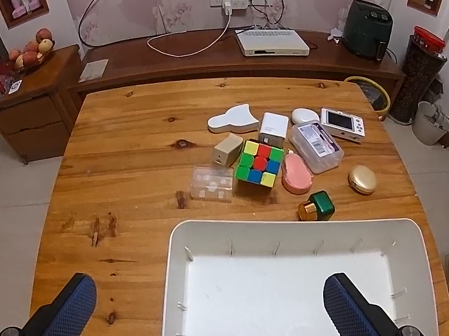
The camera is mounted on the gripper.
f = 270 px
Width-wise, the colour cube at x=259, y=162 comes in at 5.5 cm.
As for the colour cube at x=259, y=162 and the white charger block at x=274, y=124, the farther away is the white charger block.
